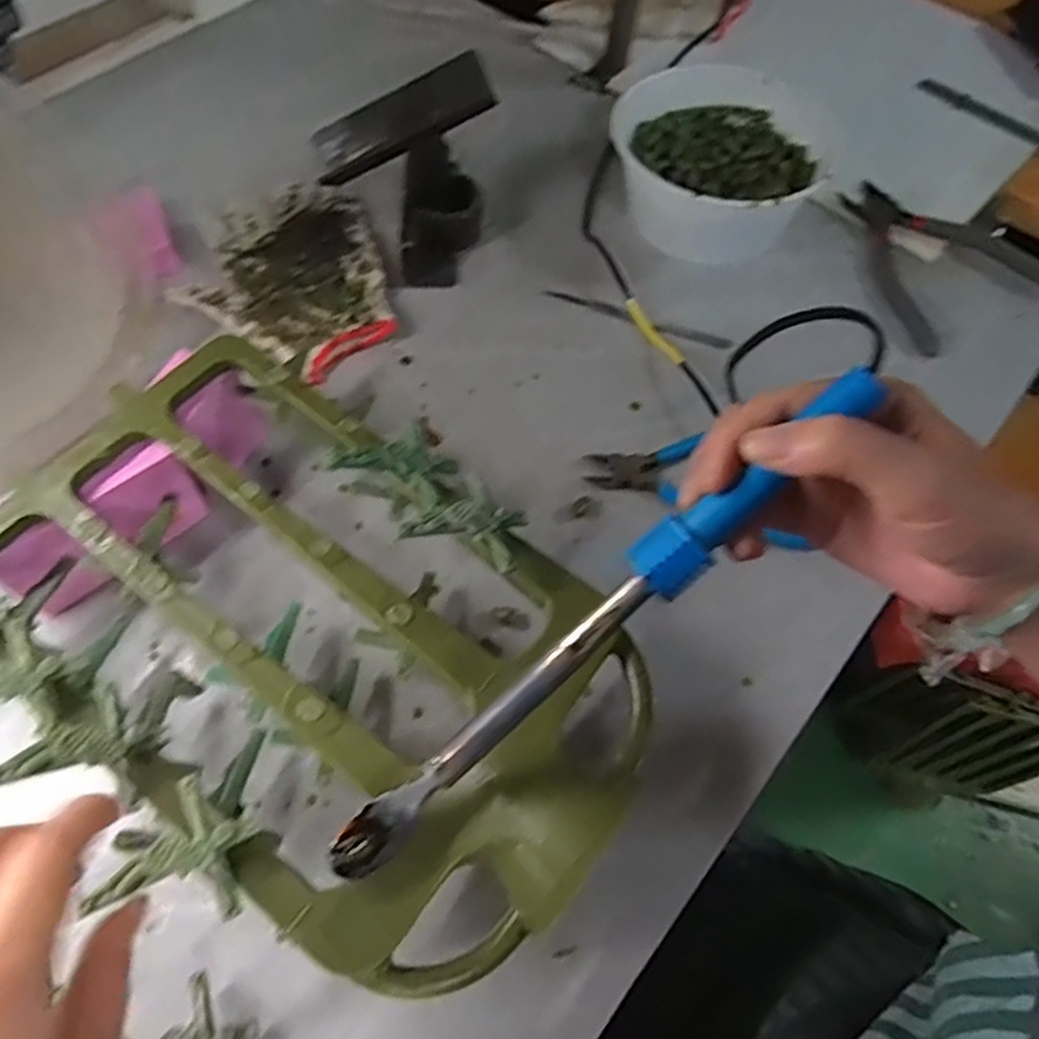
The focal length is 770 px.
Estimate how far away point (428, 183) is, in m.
0.51
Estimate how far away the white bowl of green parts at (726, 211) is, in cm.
61.4
